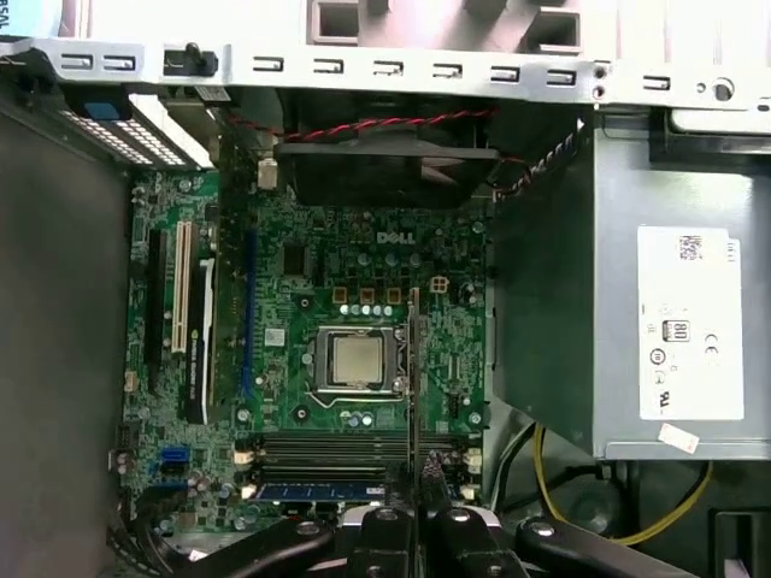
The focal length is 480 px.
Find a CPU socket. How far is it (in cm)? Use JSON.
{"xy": [359, 361], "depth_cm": 32.1}
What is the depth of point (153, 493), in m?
0.306
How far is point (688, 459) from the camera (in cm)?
19.0
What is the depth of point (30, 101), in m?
0.221
